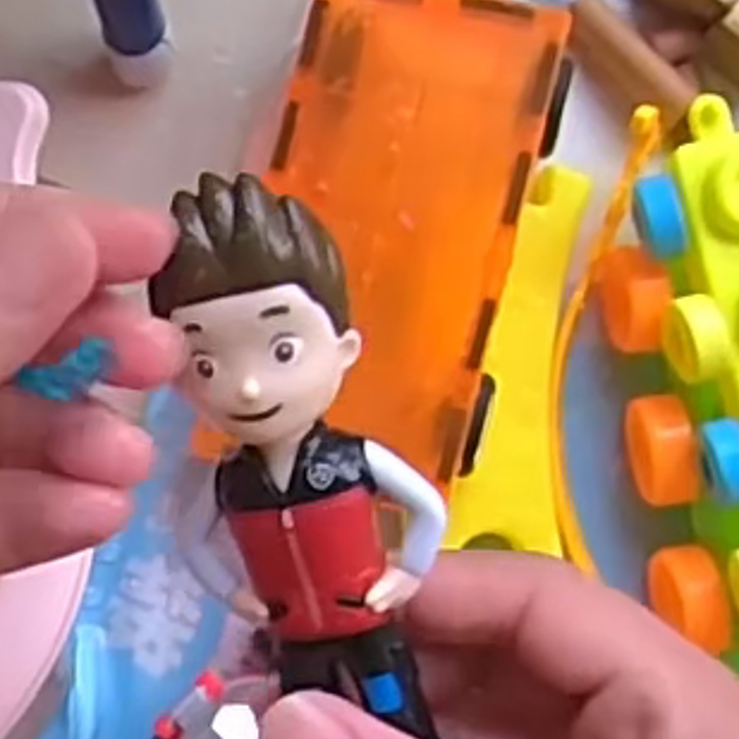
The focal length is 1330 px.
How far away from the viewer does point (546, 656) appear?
0.22 m

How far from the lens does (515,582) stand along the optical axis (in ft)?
0.73

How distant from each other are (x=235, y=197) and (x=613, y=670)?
0.314 feet

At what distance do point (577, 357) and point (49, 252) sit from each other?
285 mm

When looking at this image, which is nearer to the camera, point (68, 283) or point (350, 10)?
point (68, 283)

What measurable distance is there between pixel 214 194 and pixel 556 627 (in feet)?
0.29

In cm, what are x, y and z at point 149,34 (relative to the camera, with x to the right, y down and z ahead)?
(-6.6, -10.1, 39.4)

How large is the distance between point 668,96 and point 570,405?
10.4 centimetres

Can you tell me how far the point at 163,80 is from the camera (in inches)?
16.64

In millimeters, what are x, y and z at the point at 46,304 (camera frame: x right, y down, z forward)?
(-44, -9, 179)

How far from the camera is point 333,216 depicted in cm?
39.0

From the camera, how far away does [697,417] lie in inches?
16.08

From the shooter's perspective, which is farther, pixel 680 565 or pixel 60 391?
pixel 680 565

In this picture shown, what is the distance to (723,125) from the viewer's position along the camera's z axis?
40.7 centimetres

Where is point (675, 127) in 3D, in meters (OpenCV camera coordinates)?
(0.096, -0.076, 0.422)

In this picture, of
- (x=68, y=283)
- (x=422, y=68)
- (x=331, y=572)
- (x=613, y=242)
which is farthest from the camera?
(x=613, y=242)

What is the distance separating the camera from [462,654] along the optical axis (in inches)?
9.41

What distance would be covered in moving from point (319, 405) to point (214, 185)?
37mm

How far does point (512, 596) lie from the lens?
22.4 cm

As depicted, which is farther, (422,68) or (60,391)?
(422,68)

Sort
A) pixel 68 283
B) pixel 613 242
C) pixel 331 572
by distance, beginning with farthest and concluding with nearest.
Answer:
pixel 613 242, pixel 331 572, pixel 68 283

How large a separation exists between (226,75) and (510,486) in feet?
0.52

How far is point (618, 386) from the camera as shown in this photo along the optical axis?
43.7 cm
